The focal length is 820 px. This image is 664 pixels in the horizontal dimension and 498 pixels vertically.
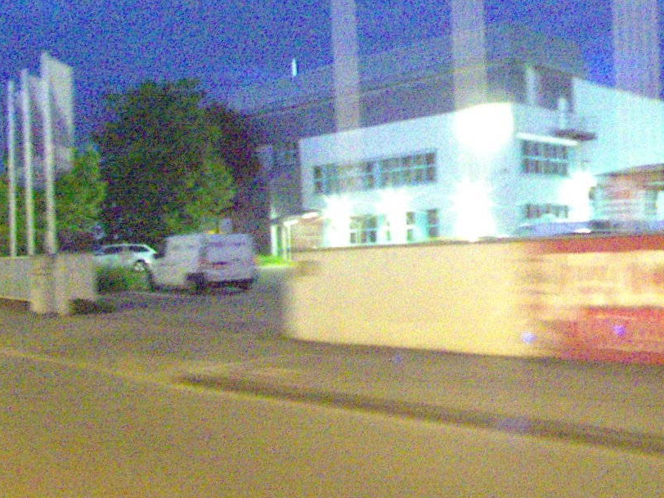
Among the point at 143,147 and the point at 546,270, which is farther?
the point at 143,147

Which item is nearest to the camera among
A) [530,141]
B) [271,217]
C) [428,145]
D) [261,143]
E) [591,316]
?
[591,316]

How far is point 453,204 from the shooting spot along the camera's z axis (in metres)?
47.6

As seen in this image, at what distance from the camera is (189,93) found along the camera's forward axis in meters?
54.1

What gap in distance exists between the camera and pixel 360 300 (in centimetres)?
1209

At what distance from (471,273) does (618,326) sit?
7.39 feet

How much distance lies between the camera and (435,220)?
50441mm

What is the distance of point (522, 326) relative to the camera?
9816mm

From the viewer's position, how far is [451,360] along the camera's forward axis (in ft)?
35.2

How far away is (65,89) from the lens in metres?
25.3

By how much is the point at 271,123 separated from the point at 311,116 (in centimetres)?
447

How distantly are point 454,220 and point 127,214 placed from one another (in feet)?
65.8

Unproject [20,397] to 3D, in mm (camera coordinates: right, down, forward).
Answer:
(-3785, 1792, 11094)

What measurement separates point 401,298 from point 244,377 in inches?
91.0

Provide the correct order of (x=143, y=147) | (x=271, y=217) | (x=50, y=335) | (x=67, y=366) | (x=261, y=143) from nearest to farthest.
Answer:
(x=67, y=366)
(x=50, y=335)
(x=143, y=147)
(x=271, y=217)
(x=261, y=143)

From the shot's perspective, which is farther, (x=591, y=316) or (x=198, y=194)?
(x=198, y=194)

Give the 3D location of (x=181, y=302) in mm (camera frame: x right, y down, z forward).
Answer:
(-4529, 1613, 26831)

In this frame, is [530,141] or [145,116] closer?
[530,141]

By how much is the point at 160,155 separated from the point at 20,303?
2492 centimetres

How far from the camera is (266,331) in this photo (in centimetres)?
1573

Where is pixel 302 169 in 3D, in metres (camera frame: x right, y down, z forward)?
(-1.82, -5.36, 58.11)

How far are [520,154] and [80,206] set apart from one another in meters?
23.9

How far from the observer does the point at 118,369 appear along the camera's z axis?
13384 mm
